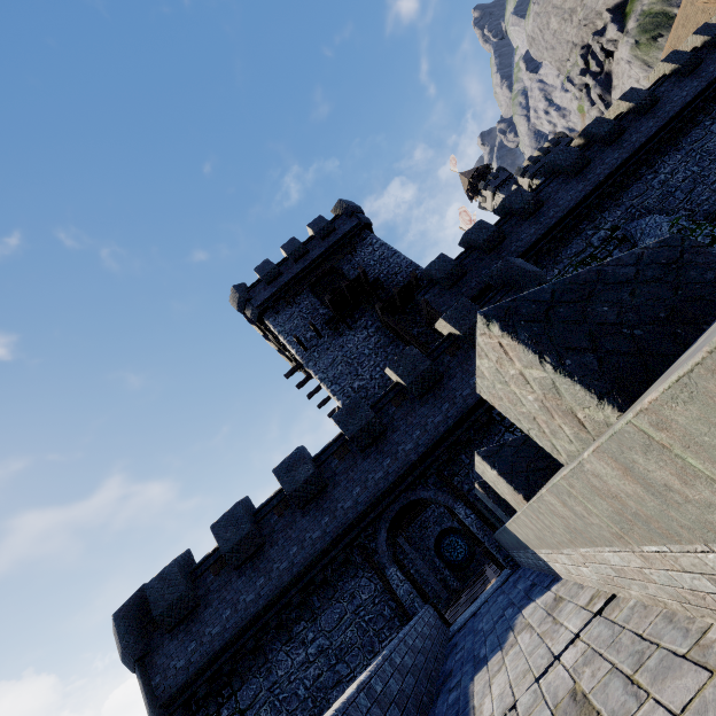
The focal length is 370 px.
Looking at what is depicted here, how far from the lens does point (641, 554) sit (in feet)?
7.44

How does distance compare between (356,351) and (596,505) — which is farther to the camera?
(356,351)

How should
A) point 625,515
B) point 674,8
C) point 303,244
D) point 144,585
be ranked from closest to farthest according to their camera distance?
point 625,515 < point 144,585 < point 303,244 < point 674,8

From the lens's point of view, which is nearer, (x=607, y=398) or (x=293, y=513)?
(x=607, y=398)

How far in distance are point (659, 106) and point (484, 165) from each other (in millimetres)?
60381

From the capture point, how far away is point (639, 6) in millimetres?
65481

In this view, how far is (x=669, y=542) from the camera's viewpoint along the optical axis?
181 cm

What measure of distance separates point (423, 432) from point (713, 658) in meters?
11.8

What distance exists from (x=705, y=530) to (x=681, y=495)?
0.69ft

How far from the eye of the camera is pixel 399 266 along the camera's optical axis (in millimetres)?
24051

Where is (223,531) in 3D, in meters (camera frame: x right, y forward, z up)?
(-4.91, 13.48, -6.33)

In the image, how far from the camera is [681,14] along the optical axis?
37275 mm

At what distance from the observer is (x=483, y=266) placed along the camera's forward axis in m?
19.5

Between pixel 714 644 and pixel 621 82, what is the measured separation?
101m

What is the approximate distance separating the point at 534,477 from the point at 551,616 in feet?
5.59

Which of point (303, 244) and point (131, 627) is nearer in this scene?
point (131, 627)

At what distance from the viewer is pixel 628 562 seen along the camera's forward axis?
8.52 ft

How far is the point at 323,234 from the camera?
26267 millimetres

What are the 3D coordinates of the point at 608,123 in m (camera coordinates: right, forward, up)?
(14.46, 20.99, 13.56)

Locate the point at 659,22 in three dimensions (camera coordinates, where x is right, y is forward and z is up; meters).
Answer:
(51.47, 62.03, 57.41)

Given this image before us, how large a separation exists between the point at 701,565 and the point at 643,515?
0.30 m

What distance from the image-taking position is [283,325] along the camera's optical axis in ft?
80.3

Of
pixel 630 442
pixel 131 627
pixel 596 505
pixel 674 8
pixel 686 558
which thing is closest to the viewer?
pixel 630 442
